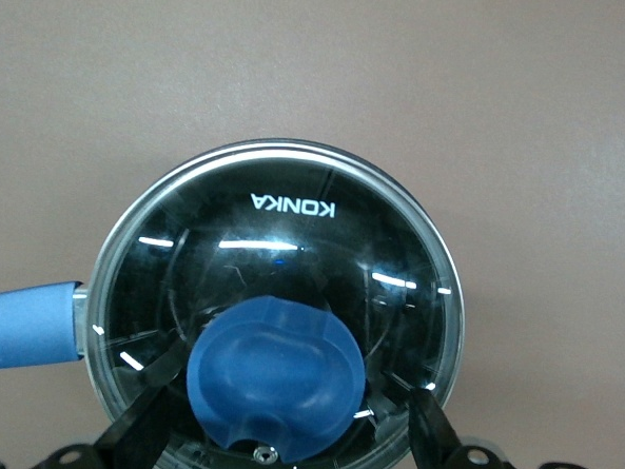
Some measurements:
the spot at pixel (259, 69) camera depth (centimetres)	25.9
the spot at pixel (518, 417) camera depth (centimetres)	29.2
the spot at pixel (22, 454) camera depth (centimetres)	27.6
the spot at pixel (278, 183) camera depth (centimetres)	17.4
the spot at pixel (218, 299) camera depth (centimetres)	18.2
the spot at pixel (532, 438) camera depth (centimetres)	29.4
